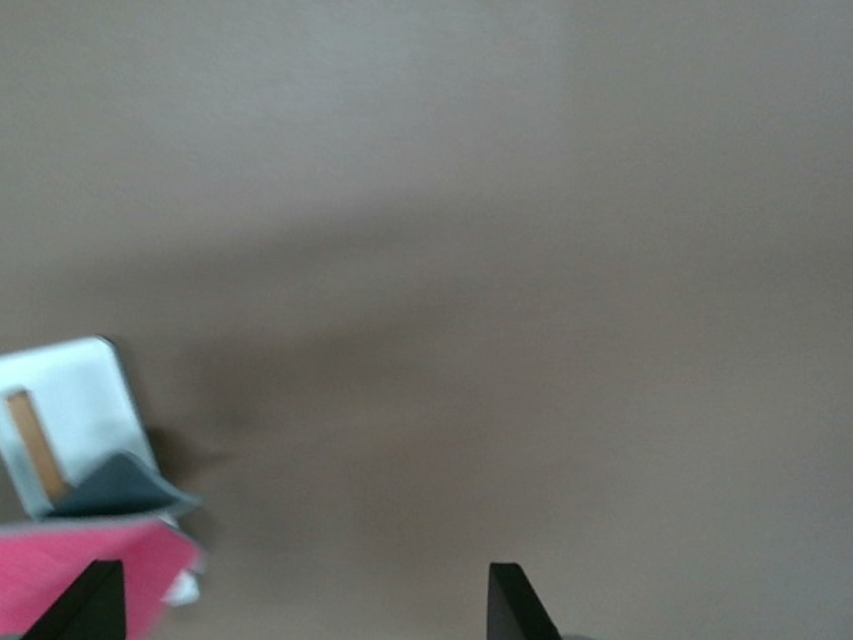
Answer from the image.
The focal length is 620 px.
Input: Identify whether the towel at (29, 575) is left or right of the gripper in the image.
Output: left
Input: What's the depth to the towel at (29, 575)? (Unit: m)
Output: 0.356 m
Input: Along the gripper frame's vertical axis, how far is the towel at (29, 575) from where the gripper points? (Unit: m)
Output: down 0.092 m
